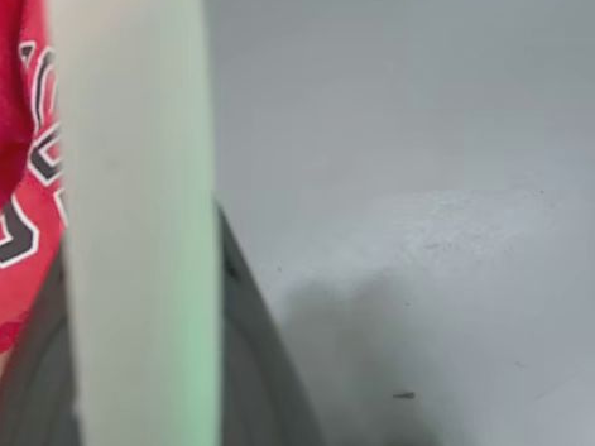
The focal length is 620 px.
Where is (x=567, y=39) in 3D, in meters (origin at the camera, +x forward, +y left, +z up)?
(0.378, -0.144, 0.102)

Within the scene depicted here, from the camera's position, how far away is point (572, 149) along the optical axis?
404 mm

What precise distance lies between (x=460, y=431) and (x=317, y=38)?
29.8 cm

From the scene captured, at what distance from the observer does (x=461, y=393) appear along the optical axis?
484 millimetres

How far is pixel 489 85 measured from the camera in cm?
39.0

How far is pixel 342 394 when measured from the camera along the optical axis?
48.5 cm

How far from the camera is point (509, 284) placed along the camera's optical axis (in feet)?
1.464

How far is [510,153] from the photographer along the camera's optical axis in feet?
1.336

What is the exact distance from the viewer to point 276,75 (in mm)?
385

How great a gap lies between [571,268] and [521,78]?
0.414 feet

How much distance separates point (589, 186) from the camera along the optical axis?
41.4 centimetres

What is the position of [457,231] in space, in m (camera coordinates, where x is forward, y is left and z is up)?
(0.430, -0.096, -0.003)

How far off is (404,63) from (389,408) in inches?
9.78
